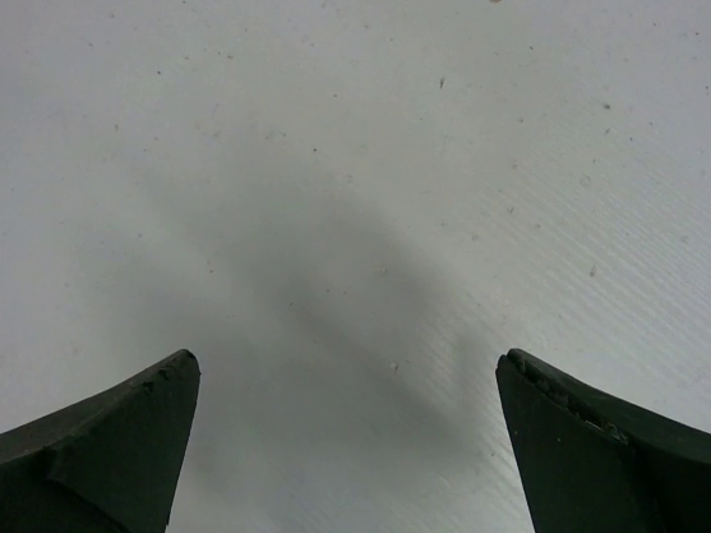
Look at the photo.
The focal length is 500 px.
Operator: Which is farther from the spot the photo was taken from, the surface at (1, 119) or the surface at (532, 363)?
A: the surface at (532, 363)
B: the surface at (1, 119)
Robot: B
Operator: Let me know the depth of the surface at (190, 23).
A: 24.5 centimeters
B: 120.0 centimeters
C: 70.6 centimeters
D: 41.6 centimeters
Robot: A
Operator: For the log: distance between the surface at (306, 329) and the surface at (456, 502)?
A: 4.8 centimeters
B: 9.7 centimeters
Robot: B
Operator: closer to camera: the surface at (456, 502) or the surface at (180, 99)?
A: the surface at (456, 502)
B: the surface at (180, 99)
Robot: A
